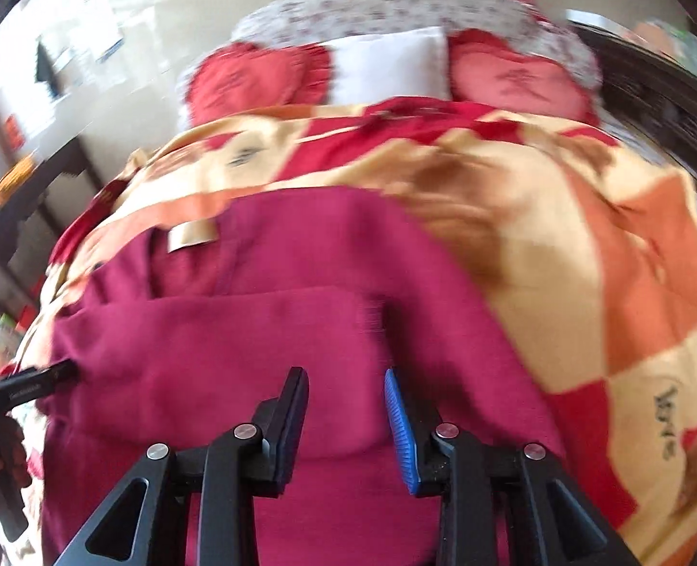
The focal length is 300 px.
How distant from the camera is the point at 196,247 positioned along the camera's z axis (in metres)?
0.22

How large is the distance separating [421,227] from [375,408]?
97 mm

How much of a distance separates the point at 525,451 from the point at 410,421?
3.6 centimetres

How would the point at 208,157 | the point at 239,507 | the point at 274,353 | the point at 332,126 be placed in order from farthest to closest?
the point at 332,126
the point at 208,157
the point at 274,353
the point at 239,507

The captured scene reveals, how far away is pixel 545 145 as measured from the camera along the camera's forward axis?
0.28m

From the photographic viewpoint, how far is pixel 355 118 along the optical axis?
1.250 ft

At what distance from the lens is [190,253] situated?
21.6cm

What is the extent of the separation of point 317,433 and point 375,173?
0.18 meters

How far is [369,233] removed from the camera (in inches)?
6.57

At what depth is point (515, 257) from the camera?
0.16 m

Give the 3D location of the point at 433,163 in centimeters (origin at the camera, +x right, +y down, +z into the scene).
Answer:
(6.5, -9.2, 20.8)

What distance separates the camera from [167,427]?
0.15 metres

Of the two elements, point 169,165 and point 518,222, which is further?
point 169,165

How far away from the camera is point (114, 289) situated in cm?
23.2

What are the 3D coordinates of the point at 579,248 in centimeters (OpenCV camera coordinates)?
(16.8, -2.8, 16.7)

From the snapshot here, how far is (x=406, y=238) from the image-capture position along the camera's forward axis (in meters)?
0.16

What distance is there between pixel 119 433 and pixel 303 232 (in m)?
0.21

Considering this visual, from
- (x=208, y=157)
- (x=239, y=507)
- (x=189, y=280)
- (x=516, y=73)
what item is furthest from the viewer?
(x=516, y=73)

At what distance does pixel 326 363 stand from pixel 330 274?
0.05m

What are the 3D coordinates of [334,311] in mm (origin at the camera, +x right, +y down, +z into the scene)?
(-7, 15, 154)

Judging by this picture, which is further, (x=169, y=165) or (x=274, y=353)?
(x=169, y=165)

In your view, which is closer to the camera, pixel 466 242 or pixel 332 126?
pixel 466 242

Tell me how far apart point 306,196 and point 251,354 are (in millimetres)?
107
